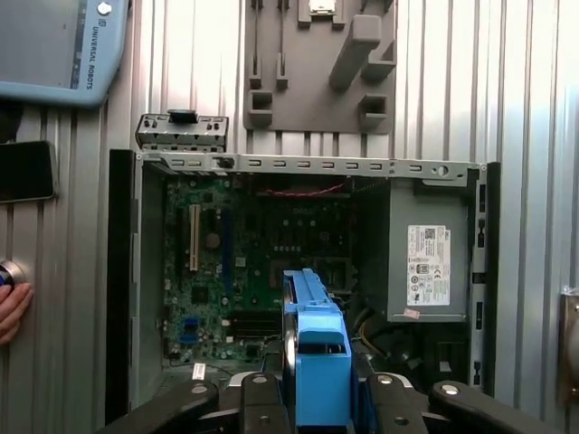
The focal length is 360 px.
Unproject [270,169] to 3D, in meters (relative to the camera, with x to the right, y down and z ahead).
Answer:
(-0.017, -0.047, 0.323)

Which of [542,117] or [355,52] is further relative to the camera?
[542,117]

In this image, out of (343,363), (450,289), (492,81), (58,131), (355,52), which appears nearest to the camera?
(343,363)

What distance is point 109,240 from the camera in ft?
1.032

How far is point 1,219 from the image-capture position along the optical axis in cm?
47.8

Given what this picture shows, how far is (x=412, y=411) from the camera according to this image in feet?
0.312

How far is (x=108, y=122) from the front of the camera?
0.484 metres

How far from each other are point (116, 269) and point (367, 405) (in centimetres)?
27.3

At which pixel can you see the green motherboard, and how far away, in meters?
(245, 245), 0.477 meters

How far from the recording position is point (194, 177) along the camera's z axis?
1.553 feet

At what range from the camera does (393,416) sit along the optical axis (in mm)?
93

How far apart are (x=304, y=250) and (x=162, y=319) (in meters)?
0.206

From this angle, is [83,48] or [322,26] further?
[322,26]

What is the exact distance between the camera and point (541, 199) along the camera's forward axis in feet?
1.686

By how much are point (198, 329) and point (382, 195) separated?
294 millimetres

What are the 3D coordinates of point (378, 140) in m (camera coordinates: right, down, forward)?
(0.126, -0.114, 0.504)

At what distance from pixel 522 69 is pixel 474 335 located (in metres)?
0.408

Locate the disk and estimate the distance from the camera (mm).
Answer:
(318, 357), 133 mm

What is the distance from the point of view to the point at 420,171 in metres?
0.330
